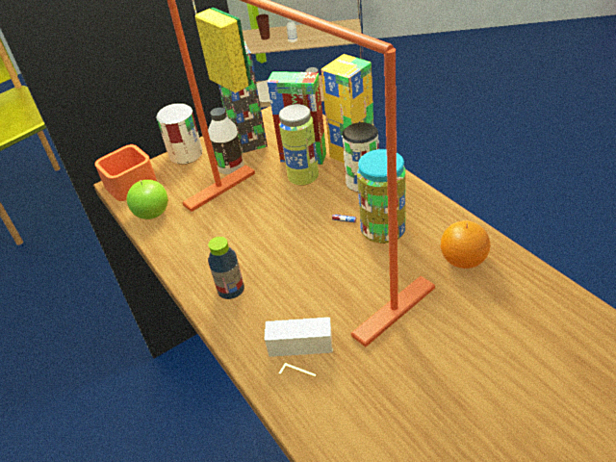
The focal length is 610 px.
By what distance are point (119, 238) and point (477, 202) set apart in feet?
4.844

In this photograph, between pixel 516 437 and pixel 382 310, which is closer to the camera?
pixel 516 437

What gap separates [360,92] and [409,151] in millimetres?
1750

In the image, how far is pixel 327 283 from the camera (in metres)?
1.016

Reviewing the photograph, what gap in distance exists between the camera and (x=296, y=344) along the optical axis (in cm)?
89.8

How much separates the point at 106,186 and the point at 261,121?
1.137 feet

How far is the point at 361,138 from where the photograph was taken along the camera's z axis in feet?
3.622

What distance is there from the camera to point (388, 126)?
2.366 ft

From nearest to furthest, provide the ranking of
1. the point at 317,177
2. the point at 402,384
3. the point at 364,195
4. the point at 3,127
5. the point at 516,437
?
the point at 516,437
the point at 402,384
the point at 364,195
the point at 317,177
the point at 3,127

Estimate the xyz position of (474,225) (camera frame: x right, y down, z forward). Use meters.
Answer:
(0.266, -0.008, 0.979)

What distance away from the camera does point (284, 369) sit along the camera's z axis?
35.42 inches

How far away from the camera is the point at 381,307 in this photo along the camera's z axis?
3.170 ft

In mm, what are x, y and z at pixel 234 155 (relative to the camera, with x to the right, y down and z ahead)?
(-150, -154, 1248)

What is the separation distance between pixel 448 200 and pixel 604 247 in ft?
4.692

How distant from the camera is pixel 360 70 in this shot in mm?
1127

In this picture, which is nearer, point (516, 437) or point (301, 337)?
point (516, 437)

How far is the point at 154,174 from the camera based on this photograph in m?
1.268
